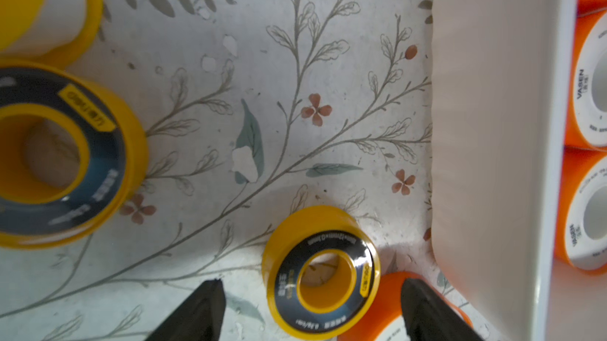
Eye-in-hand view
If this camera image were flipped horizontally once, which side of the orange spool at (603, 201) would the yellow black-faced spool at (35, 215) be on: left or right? Right
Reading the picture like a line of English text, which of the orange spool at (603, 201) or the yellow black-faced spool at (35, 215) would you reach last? The orange spool
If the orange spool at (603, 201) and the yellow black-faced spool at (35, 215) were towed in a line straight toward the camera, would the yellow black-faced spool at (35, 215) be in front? Yes
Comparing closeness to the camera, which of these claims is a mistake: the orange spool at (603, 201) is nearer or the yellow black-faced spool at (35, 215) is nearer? The orange spool is nearer
